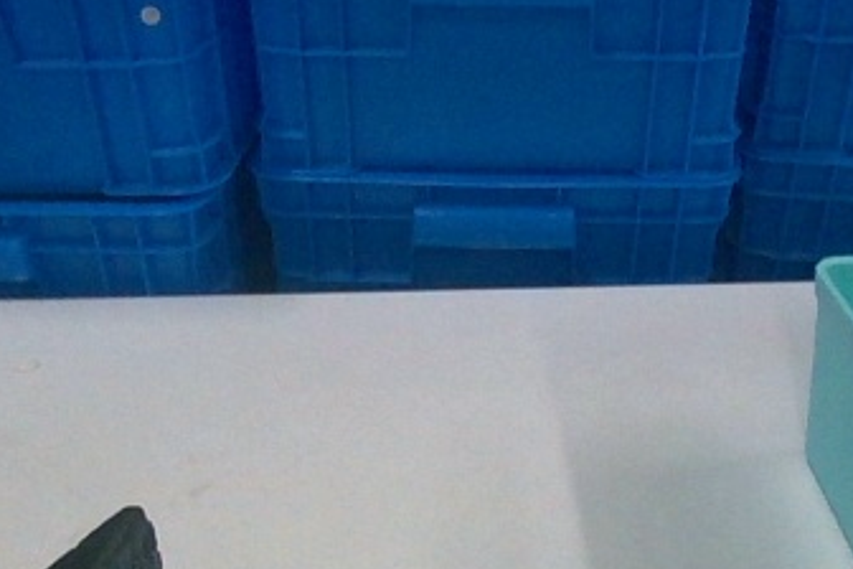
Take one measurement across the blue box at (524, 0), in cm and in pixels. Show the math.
Real size ≈ 29.0 cm
Opposite edges: (252, 0), (750, 0)
Size in pixels = 750 − 252 = 498 px
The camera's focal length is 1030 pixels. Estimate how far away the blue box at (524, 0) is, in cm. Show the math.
Distance = focal length × real size ÷ size in pixels = 1030 × 29.0 ÷ 498 = 60.0 cm
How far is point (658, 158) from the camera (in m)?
0.65
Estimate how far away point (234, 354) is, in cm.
57.1
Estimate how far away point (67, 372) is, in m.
0.56
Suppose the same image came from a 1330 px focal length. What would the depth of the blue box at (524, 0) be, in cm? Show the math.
Distance = focal length × real size ÷ size in pixels = 1330 × 29.0 ÷ 498 = 77.4 cm
